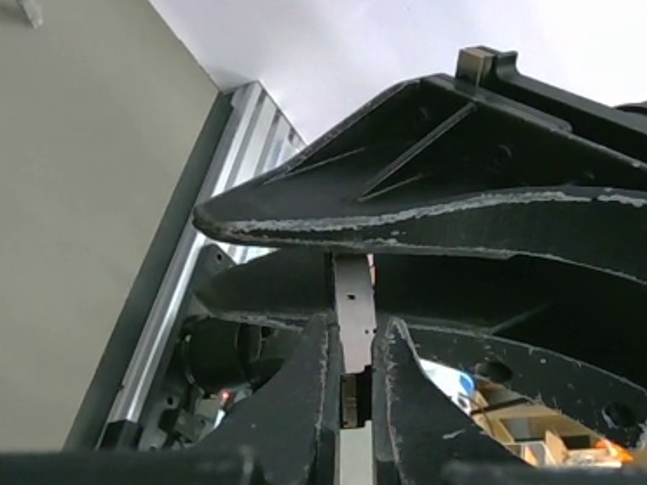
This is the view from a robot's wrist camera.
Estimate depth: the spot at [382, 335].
It's 13.0 cm away.
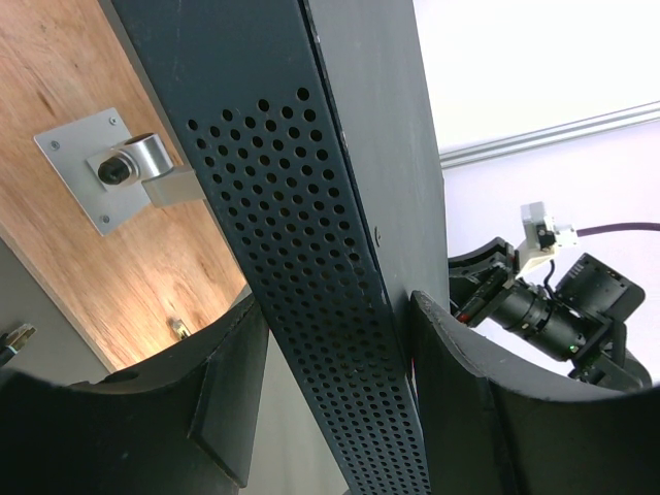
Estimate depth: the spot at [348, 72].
It's 10.8 cm away.
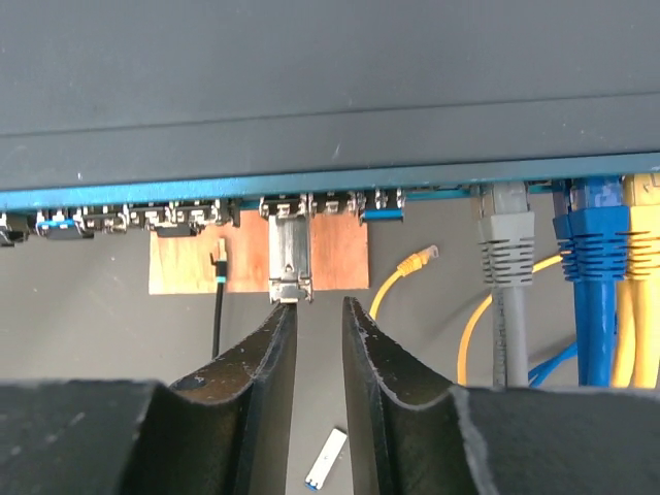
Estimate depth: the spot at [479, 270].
It's 39.1 cm away.
